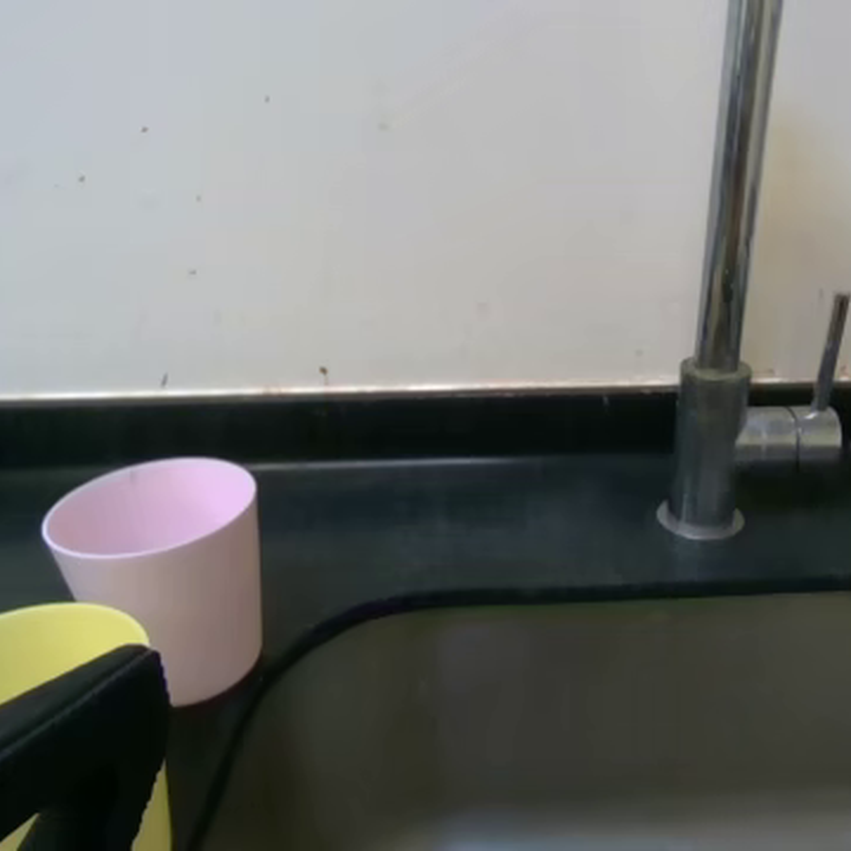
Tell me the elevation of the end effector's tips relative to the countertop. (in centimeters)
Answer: 17.4 centimeters
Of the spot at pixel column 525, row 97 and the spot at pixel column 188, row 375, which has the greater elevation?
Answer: the spot at pixel column 525, row 97
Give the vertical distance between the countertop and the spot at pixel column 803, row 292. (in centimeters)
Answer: 10.4 centimeters
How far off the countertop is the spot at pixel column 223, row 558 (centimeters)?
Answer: 7.0 centimeters
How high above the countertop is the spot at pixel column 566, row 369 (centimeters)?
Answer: 5.8 centimeters
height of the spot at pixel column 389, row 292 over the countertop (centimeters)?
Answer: 11.3 centimeters
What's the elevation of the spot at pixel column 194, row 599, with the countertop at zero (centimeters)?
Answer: 5.8 centimeters
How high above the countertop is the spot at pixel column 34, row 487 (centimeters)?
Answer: 0.0 centimeters
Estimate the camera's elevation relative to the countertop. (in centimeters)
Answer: 24.8 centimeters
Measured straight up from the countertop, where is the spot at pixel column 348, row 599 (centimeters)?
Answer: 0.0 centimeters
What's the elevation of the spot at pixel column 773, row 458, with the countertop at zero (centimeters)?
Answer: 4.8 centimeters
